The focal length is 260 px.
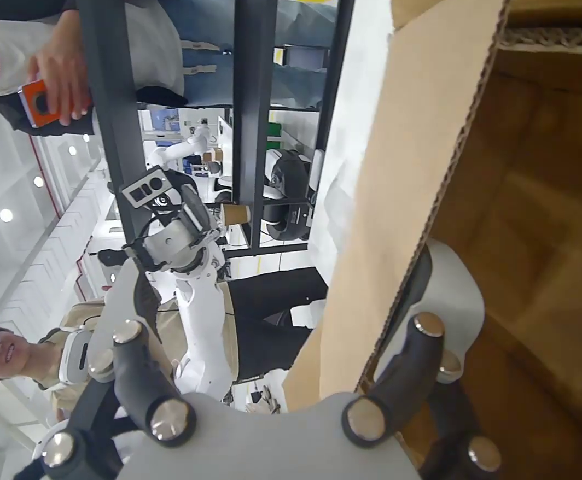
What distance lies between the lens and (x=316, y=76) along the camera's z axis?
1037mm

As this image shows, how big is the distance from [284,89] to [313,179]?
36.9cm

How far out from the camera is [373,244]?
0.132m

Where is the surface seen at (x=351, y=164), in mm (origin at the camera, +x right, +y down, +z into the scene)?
(107, -128, 471)

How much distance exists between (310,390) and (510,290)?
0.218m

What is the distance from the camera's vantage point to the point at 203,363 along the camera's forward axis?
1.772 ft

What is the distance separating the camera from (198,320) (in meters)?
0.497

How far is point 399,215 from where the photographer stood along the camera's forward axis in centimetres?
11.0

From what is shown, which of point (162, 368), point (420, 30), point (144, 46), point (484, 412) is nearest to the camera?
point (162, 368)

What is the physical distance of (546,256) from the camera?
0.698 feet

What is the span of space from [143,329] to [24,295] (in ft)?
15.656

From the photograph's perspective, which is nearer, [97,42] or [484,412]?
[484,412]

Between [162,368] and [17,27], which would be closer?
[162,368]

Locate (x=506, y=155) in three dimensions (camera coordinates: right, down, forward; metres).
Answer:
(0.182, -0.069, 0.218)

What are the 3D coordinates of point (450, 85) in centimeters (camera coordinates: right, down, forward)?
(5.5, -5.2, 8.7)

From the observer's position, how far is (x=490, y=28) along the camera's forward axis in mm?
71

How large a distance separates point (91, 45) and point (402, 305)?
682 mm

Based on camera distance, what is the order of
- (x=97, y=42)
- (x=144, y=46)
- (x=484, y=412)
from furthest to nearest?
1. (x=144, y=46)
2. (x=97, y=42)
3. (x=484, y=412)

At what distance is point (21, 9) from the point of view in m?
0.497

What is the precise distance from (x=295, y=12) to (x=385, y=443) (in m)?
1.135

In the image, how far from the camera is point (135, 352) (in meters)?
0.073

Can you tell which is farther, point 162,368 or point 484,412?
point 484,412

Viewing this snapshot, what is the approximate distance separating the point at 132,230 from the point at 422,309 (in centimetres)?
73.3
